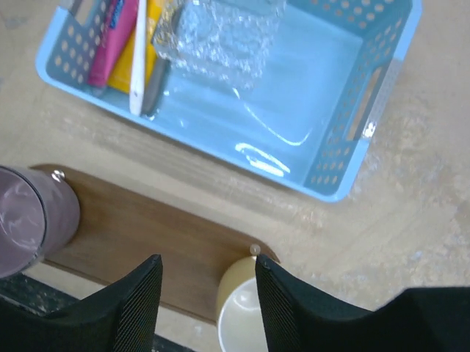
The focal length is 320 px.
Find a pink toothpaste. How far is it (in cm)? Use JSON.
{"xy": [111, 37], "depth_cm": 31.7}
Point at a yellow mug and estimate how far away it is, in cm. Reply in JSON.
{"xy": [245, 312], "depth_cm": 33.5}
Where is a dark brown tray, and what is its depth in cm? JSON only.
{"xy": [140, 235], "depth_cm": 33.3}
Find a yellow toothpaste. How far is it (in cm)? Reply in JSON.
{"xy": [124, 73], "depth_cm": 34.1}
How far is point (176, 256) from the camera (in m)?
0.34
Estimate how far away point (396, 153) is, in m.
0.37
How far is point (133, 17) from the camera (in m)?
0.32
